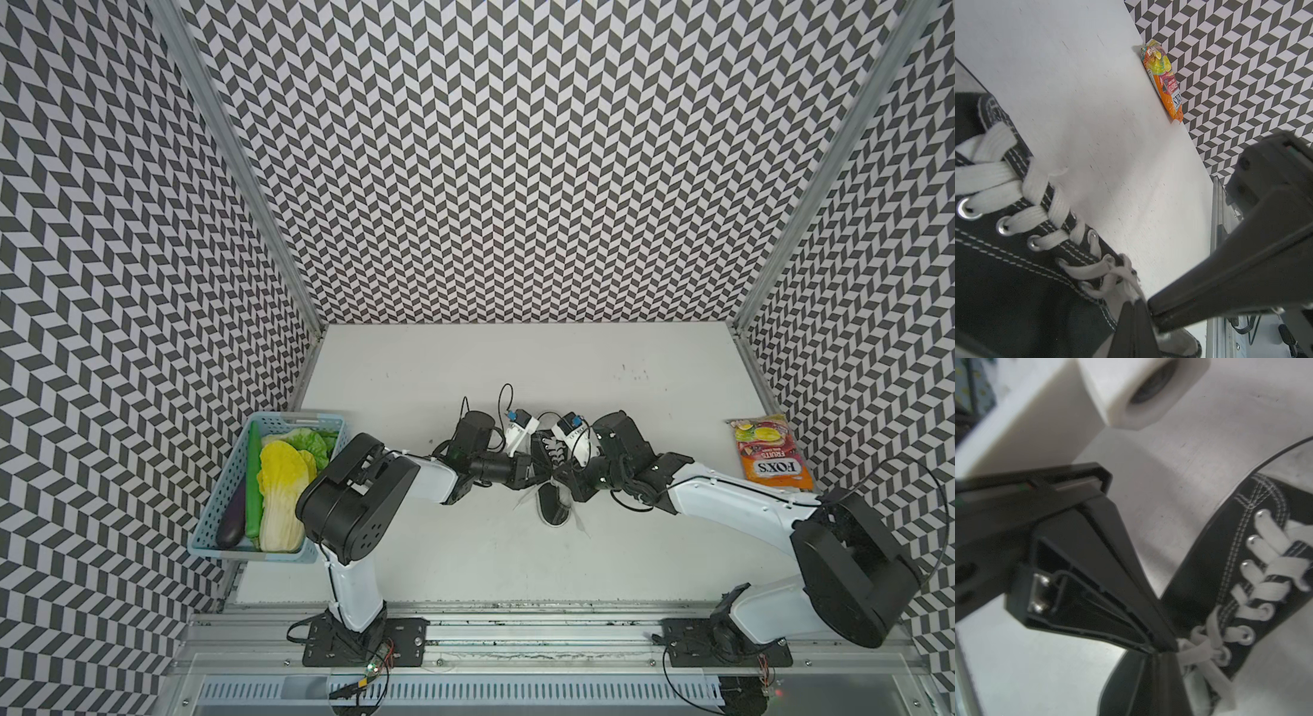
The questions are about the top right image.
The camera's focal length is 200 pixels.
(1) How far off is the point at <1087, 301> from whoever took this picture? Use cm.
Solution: 11.8 centimetres
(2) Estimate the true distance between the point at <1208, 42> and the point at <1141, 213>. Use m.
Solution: 0.448 metres
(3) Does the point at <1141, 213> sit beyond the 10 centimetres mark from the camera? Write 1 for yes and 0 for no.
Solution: 1
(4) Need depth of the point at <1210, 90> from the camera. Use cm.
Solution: 54.3 centimetres
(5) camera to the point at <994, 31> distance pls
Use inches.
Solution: 6.3 inches
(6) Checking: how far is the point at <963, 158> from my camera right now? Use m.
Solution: 0.077 metres
